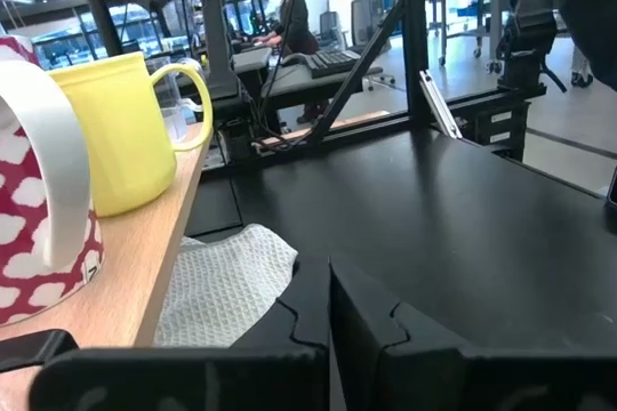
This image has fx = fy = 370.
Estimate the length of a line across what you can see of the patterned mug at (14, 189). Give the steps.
Real size ≈ 11.0 cm
Opposite edges: (14, 35), (14, 322)
Size in the image = 322 - 35 = 287 px
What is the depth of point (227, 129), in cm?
68.1
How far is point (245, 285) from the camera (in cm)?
33.3
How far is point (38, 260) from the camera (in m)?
0.14
